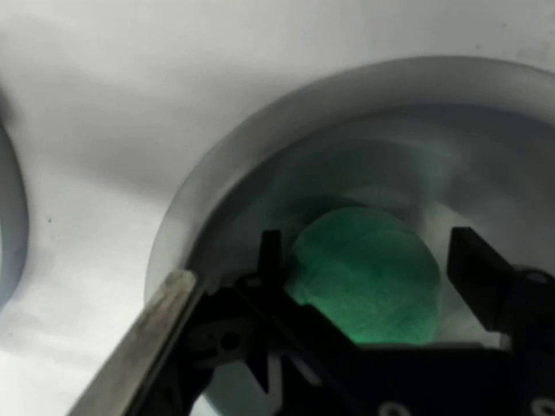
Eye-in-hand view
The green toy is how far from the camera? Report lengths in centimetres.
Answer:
13.0
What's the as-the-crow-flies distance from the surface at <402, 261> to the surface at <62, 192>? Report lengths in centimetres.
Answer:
10.9
